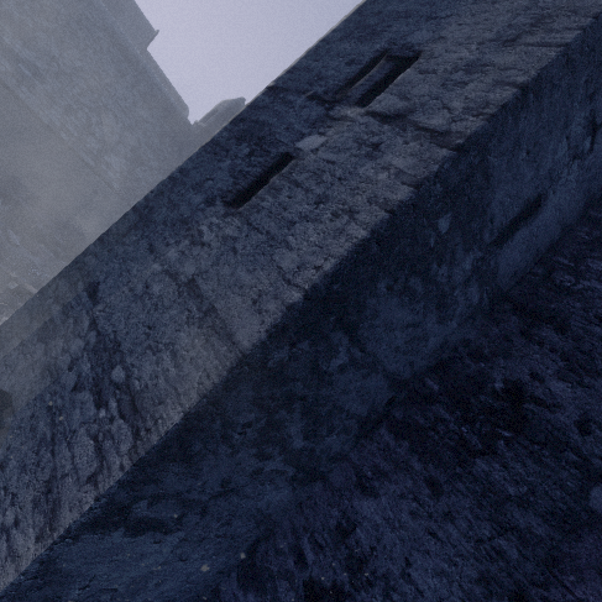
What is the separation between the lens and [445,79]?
3692 millimetres

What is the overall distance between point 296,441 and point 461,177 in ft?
9.28

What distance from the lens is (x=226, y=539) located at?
13.3 ft

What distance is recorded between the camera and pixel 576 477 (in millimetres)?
3601

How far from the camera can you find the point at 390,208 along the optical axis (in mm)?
3091

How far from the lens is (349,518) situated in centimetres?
425

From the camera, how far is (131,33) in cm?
3217

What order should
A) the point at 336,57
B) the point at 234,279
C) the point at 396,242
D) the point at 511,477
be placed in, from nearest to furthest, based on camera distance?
the point at 396,242 → the point at 234,279 → the point at 511,477 → the point at 336,57

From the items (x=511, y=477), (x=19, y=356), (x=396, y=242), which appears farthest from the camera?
(x=19, y=356)

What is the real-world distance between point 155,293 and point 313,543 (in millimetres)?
3171

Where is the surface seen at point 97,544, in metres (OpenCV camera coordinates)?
(-1.58, 1.89, 3.01)

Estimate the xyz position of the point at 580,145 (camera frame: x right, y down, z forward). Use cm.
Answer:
(283, -158, 409)

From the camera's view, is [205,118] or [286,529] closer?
[286,529]

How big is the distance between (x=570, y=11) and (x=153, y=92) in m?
25.9

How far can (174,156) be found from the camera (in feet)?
82.4

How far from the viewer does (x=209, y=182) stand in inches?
183

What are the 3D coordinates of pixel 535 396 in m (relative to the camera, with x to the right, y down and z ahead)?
(2.44, 0.99, 4.12)

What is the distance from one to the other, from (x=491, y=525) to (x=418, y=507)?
0.67 meters

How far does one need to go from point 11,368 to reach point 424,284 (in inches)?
177

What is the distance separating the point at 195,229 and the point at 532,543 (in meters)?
4.36

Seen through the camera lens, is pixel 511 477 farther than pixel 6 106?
No

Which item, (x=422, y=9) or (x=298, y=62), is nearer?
(x=422, y=9)

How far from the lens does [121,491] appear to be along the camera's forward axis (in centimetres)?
288
